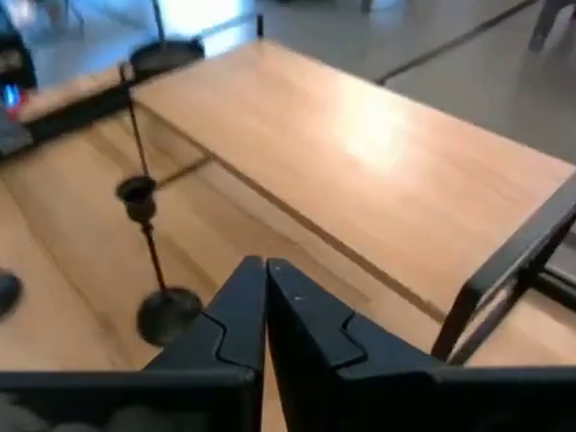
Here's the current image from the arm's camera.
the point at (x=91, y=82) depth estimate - 0.80 meters
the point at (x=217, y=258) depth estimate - 0.50 meters
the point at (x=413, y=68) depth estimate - 2.63 meters
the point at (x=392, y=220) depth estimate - 0.34 meters
